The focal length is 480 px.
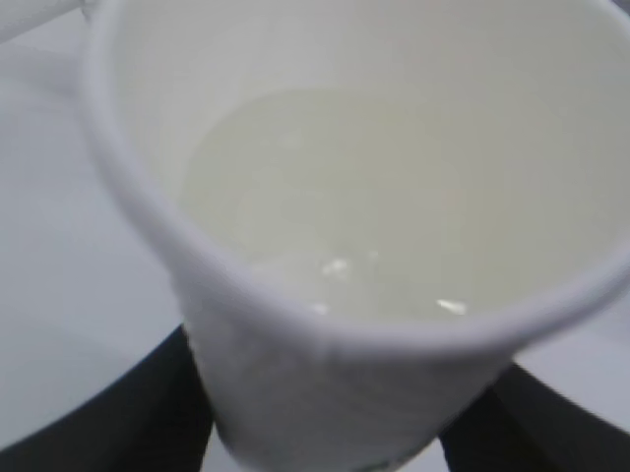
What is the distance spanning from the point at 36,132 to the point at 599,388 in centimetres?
36.4

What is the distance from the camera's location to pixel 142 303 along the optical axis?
0.776 ft

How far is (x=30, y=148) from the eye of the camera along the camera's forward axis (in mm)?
319

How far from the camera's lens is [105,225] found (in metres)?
0.273

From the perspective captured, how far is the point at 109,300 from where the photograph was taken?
23.7cm

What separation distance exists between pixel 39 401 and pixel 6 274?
0.076 m

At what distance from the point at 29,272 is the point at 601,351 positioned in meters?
0.283

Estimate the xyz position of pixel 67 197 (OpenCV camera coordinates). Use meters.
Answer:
(-0.146, -0.013, 0.288)

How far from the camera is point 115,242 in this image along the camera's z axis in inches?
10.40

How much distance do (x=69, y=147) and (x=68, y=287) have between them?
12.4 cm

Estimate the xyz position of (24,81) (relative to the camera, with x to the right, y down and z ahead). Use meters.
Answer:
(-0.228, -0.109, 0.383)

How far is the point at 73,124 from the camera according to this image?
34.3 cm

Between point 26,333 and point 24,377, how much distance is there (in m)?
0.021

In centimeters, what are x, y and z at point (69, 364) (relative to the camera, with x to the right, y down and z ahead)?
(-10.7, 6.3, 21.2)

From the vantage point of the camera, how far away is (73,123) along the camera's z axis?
13.54 inches

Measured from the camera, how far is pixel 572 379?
0.728ft

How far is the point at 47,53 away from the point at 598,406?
1.533 feet

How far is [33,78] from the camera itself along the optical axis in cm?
38.7
